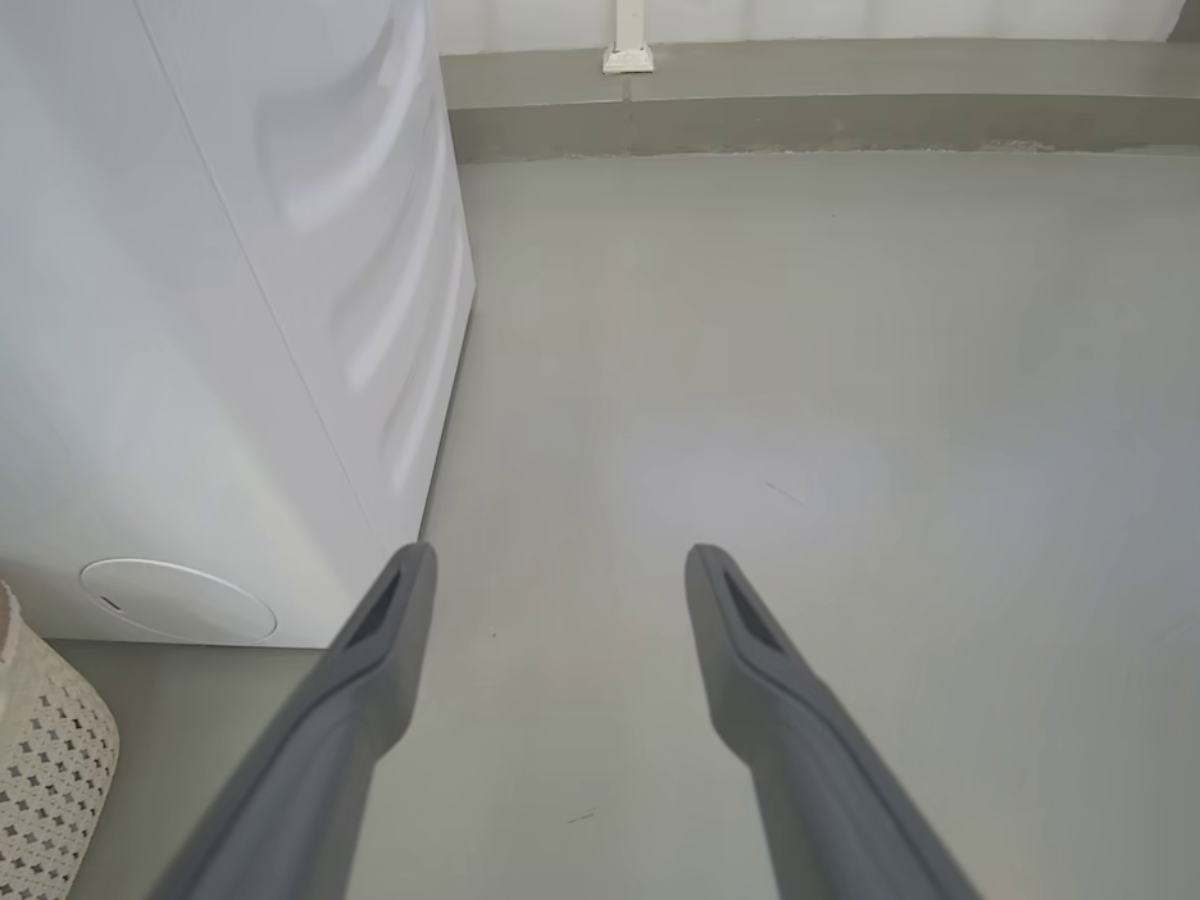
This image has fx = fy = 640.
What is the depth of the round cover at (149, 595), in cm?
33.4
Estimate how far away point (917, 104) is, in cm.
78.1
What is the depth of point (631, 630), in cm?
40.7
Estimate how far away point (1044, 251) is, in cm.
65.0
